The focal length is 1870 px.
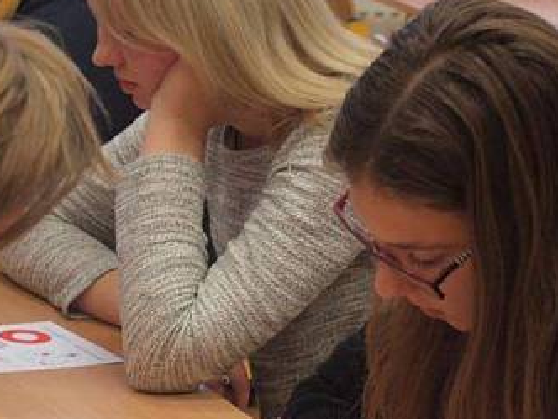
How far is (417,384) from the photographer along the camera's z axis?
187cm

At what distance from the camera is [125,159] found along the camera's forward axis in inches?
111

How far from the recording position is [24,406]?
2219mm

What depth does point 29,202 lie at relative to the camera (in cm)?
128

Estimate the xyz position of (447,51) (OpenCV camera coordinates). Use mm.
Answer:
(148, -139, 1671)

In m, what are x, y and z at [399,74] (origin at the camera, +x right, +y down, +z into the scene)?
(0.11, -0.12, 1.70)

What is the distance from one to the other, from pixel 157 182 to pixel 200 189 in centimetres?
6

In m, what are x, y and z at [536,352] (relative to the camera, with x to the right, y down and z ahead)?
(0.23, 0.13, 1.65)

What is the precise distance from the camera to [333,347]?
2.50 m

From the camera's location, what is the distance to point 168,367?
2.32 metres

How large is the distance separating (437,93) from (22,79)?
1.63 ft

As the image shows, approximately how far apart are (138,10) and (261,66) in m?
0.19

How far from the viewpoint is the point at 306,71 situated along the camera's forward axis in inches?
98.0

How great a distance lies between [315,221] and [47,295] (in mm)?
512

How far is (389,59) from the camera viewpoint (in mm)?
1726

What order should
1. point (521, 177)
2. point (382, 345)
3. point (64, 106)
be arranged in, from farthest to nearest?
point (382, 345)
point (521, 177)
point (64, 106)

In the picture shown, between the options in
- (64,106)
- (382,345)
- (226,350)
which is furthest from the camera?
(226,350)

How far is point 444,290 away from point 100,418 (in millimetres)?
650

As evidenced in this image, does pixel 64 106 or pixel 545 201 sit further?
pixel 545 201

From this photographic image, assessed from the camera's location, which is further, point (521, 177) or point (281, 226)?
point (281, 226)

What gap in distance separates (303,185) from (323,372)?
329mm

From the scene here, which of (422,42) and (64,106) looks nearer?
(64,106)

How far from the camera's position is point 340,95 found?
248 cm
